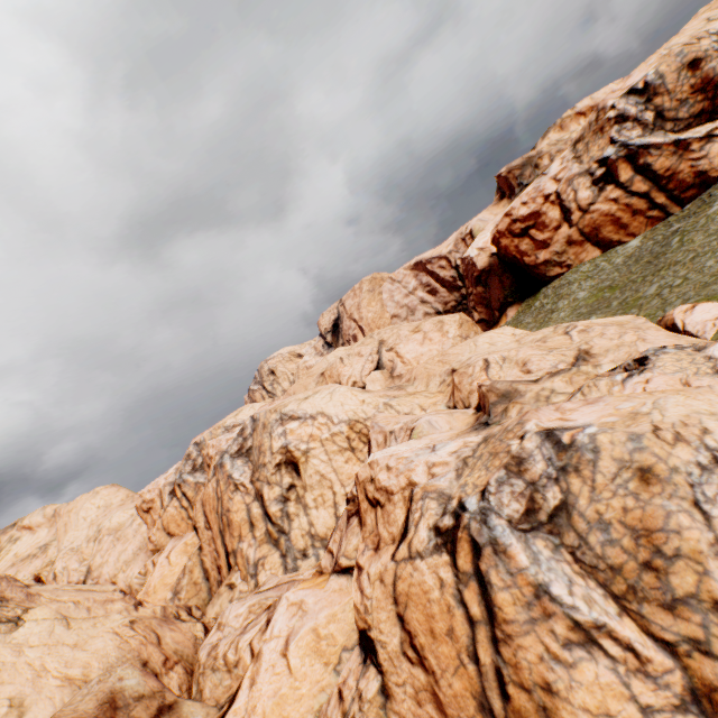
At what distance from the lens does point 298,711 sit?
13070 millimetres

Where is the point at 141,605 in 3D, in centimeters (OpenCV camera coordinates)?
(-1277, 1449, 2112)

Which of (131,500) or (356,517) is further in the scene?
(131,500)

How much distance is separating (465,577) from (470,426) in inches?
504

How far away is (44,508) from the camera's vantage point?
6294 centimetres

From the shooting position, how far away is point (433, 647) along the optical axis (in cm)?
979

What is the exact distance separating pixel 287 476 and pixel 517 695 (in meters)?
22.1

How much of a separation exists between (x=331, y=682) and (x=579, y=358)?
20.5 meters

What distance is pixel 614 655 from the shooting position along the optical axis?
6.81m

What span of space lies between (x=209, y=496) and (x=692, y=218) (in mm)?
50097

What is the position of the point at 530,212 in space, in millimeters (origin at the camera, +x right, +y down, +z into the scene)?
(21416, -18326, 44938)

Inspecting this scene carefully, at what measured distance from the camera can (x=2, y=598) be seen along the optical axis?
53.1 feet

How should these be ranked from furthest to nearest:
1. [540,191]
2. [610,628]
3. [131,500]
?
[131,500] > [540,191] > [610,628]

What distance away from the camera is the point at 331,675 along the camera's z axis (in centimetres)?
1357

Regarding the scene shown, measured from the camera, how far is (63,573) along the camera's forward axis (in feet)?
151

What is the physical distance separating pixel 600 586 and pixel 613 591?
24 centimetres

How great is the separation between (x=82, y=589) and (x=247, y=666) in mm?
13380

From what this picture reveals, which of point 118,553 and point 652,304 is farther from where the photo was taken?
point 118,553

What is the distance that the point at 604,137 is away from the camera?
38.4 m

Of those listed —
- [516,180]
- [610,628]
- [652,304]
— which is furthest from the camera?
[516,180]

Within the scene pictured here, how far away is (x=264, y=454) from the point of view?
29.1m

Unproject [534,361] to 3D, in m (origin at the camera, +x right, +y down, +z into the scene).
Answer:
(11.12, 0.18, 22.73)

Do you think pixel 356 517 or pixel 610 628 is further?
pixel 356 517
